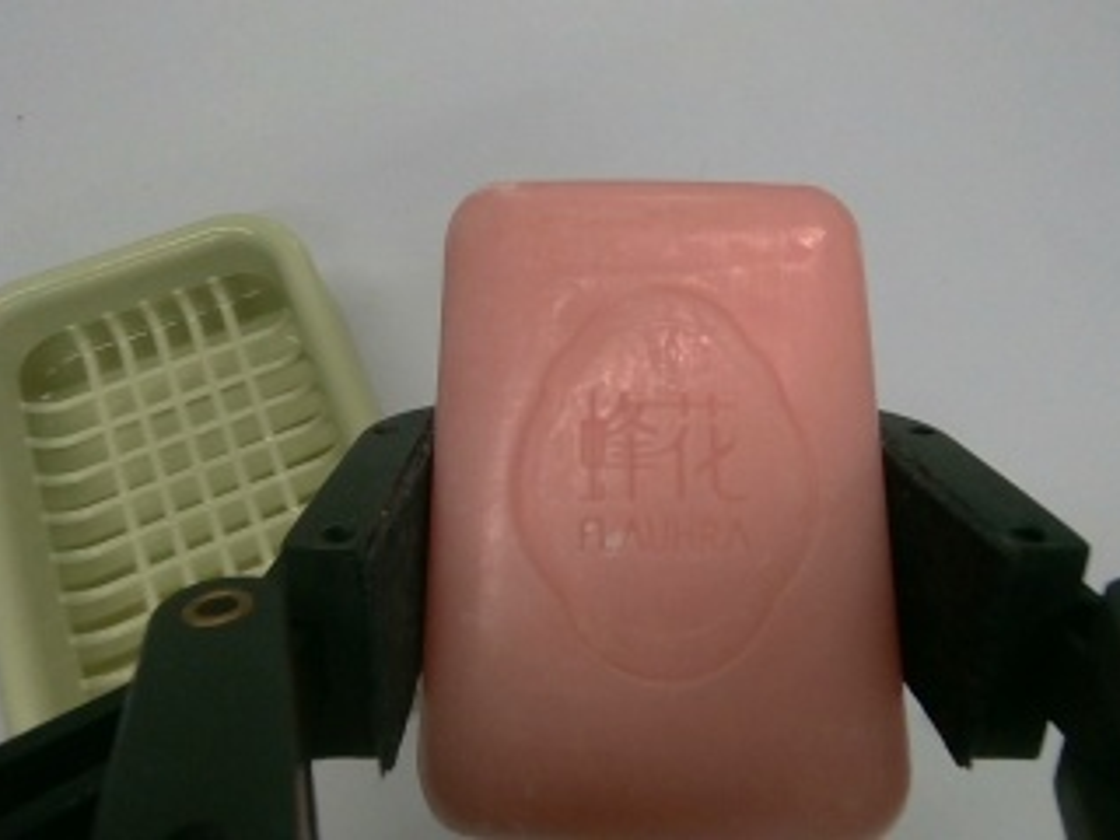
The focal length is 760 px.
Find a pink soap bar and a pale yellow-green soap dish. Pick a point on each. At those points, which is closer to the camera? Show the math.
Pink soap bar: at (663, 687), depth ≈ 7.6 cm
Pale yellow-green soap dish: at (159, 397), depth ≈ 18.4 cm
Compare the depths: 7.6 < 18.4
Answer: pink soap bar
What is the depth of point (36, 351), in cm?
18.2
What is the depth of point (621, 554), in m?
0.078
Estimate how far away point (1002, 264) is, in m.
0.231
